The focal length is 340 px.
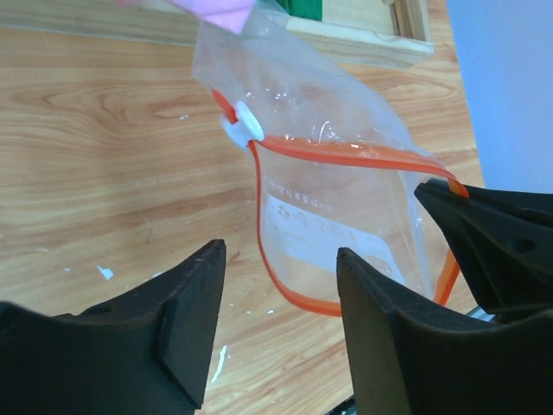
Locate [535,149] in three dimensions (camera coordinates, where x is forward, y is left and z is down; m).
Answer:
(0.581, -0.442, -0.107)

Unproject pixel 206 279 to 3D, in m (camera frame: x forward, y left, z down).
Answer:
(0.115, 0.026, 0.024)

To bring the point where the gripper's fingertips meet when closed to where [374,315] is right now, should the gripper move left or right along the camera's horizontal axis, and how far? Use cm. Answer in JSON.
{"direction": "right", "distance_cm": 2.5}

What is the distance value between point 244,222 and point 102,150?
0.15m

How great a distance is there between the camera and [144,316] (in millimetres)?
70

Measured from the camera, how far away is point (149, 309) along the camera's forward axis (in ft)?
0.25

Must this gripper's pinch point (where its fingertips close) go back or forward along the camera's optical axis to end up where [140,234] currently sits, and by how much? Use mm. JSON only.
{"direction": "forward", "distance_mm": 149}

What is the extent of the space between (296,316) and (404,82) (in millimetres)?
383

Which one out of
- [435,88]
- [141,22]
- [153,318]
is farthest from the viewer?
[435,88]

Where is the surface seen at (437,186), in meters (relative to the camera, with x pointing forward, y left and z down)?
(0.192, -0.089, -0.014)

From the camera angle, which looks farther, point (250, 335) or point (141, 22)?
point (250, 335)

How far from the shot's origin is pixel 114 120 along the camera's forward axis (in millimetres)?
295

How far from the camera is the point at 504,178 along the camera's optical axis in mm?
629

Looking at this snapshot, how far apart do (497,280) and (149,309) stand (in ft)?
0.55

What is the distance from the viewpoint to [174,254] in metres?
0.31

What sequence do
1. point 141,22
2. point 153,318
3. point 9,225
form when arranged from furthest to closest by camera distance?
point 141,22 → point 9,225 → point 153,318

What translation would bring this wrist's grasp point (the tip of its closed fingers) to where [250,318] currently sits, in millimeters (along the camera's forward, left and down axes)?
(197, 32, 92)

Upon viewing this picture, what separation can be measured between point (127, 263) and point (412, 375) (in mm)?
277

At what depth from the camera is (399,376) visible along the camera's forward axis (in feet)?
0.23

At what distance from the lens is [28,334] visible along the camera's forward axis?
40 mm

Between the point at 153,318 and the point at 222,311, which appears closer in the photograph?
the point at 153,318

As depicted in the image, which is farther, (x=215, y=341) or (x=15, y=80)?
(x=215, y=341)

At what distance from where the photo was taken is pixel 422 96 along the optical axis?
1.750ft

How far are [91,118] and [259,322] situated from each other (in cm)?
24.9

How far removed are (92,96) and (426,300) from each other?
307mm

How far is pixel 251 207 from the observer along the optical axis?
35.8 centimetres

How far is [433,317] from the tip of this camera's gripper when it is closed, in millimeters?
83
